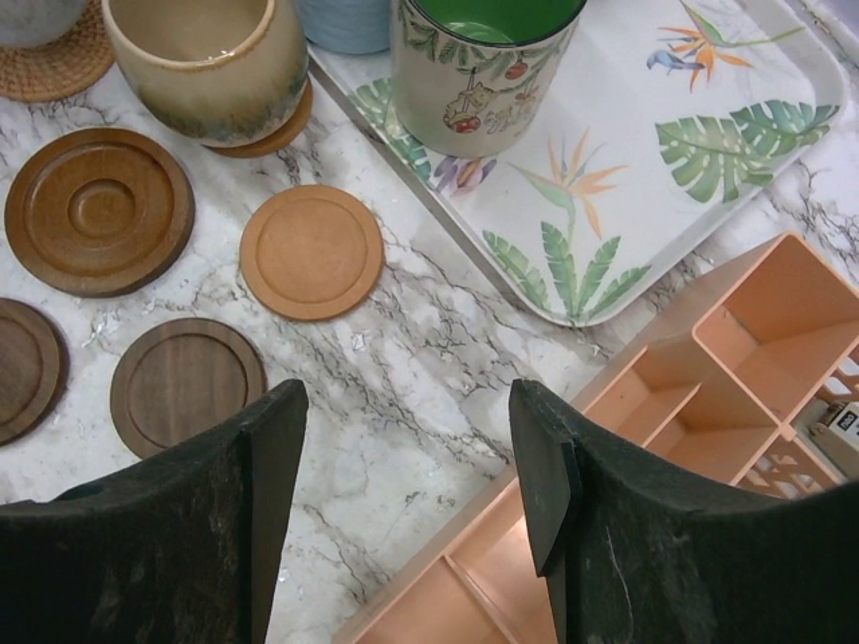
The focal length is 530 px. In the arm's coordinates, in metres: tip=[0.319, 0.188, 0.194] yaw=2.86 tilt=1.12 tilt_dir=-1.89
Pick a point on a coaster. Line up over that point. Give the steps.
Coaster: at (99, 204)
Where the gripper would land: (392, 423)
Offset right in the image ≈ -0.185 m
Offset up in the image ≈ 0.135 m
Image right, in the arm's axes = (cos(yaw), sin(yaw)) = (cos(2.86), sin(2.86)) = (-0.961, 0.278)
Image up, in the arm's axes = (-sin(yaw), cos(yaw)) = (-0.278, -0.961)
Move = offset right * image right + offset up * image up = -0.185 * (-0.961, 0.278) + 0.135 * (-0.278, -0.961) = (0.140, -0.181) m
New position = tip + move = (0.319, 0.188) + (0.140, -0.181) = (0.459, 0.007) m
Length of the move = sqrt(0.140^2 + (-0.181)^2) = 0.229 m
Lined up already (within 0.02 m)? 0.229 >= 0.02, so no
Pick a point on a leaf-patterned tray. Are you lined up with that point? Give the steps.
Leaf-patterned tray: at (681, 101)
Where the gripper would land: (392, 423)
Offset right in the image ≈ 0.205 m
Offset up in the image ≈ 0.227 m
Image right, in the arm's axes = (cos(yaw), sin(yaw)) = (cos(2.86), sin(2.86)) = (-0.961, 0.278)
Image up, in the arm's axes = (-sin(yaw), cos(yaw)) = (-0.278, -0.961)
Move = offset right * image right + offset up * image up = 0.205 * (-0.961, 0.278) + 0.227 * (-0.278, -0.961) = (-0.260, -0.161) m
New position = tip + move = (0.319, 0.188) + (-0.260, -0.161) = (0.059, 0.027) m
Length of the move = sqrt((-0.260)^2 + (-0.161)^2) = 0.306 m
Lined up (within 0.02 m)? 0.306 >= 0.02, so no
